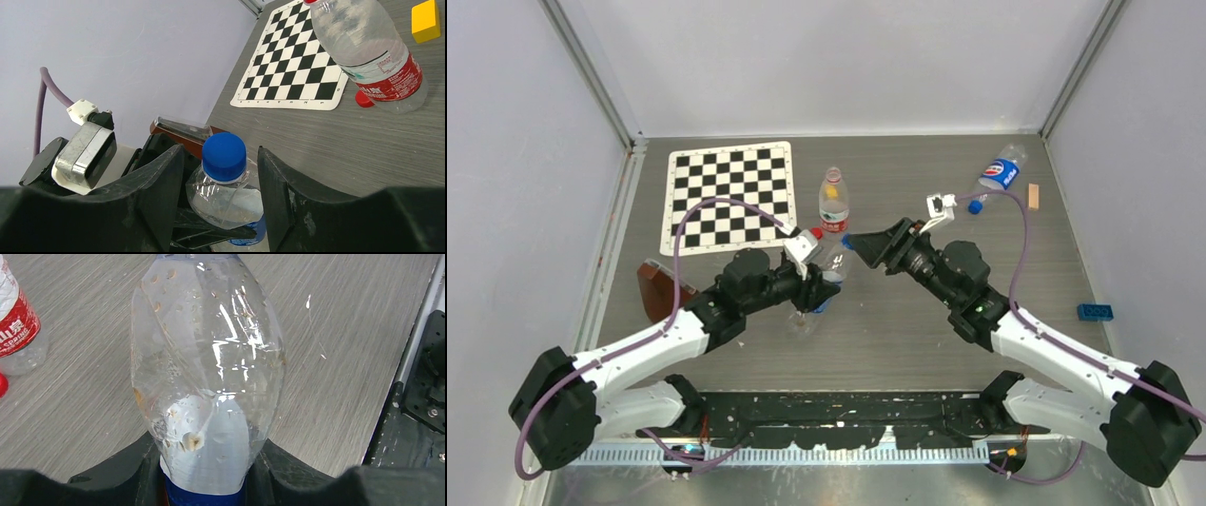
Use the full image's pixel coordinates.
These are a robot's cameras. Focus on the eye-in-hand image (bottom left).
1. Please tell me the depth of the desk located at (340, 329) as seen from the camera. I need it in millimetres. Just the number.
412
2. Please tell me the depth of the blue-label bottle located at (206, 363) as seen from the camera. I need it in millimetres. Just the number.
79
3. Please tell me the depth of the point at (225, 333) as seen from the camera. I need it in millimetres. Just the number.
80
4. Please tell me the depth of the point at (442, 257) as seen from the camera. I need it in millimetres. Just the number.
537
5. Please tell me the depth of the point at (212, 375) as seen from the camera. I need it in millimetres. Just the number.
78
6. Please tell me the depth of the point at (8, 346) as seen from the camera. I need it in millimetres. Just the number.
243
